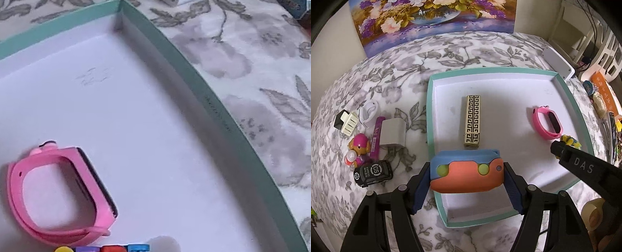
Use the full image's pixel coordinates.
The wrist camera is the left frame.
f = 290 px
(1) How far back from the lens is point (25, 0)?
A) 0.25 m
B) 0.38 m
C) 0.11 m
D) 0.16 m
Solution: A
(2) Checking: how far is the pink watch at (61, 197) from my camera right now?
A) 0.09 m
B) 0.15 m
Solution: B
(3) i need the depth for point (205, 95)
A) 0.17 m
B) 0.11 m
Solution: A
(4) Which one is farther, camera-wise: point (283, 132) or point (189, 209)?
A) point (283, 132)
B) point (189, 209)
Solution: A
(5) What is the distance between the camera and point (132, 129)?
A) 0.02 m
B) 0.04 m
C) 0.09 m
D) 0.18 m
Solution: D
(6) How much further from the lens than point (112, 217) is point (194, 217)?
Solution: 0.02 m.
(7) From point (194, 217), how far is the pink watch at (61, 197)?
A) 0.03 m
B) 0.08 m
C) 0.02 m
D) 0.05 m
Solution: B
